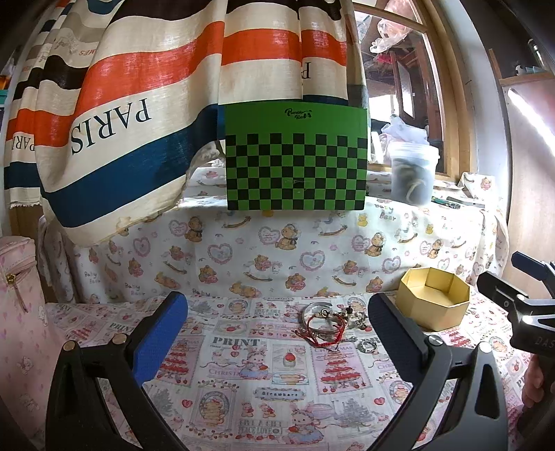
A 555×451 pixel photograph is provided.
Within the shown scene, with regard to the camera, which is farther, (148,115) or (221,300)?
(221,300)

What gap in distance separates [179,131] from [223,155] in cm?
8.7

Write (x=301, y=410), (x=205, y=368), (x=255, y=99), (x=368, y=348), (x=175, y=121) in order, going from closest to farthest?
(x=301, y=410) → (x=205, y=368) → (x=368, y=348) → (x=175, y=121) → (x=255, y=99)

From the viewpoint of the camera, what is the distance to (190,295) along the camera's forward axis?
1.030 ft

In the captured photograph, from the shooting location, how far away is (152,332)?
6.8 cm

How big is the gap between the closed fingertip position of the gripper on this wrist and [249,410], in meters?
0.12

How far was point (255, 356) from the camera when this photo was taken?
7.68 inches

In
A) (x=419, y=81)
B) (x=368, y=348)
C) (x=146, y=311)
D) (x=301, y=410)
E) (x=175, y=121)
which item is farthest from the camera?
(x=419, y=81)

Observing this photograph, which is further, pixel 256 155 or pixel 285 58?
pixel 285 58

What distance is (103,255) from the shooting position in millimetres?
294

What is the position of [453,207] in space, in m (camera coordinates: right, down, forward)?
(0.334, -0.045, 0.295)

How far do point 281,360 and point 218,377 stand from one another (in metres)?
0.07

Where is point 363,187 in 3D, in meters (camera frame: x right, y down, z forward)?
(0.109, -0.055, 0.247)

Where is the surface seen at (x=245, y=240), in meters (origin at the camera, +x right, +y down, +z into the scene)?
(-0.041, 0.012, 0.289)

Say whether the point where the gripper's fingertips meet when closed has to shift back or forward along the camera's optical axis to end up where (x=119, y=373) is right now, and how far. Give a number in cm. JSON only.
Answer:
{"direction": "back", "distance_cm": 8.7}

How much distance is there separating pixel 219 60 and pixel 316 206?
0.779 feet

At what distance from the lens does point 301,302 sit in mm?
300

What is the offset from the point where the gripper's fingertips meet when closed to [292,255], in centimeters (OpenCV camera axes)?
(2.4, -0.2, 16.7)

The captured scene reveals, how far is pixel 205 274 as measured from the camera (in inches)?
11.98

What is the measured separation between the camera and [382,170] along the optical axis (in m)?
0.40

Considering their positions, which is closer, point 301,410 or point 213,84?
point 301,410

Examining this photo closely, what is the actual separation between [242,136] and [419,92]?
3.552 ft

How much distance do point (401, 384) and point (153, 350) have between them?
216 millimetres

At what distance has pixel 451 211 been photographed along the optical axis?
0.28 m

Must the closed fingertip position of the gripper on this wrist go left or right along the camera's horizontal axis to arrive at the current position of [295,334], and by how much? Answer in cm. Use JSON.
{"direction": "right", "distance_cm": 2.3}

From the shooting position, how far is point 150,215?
273 millimetres

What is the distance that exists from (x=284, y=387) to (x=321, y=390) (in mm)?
35
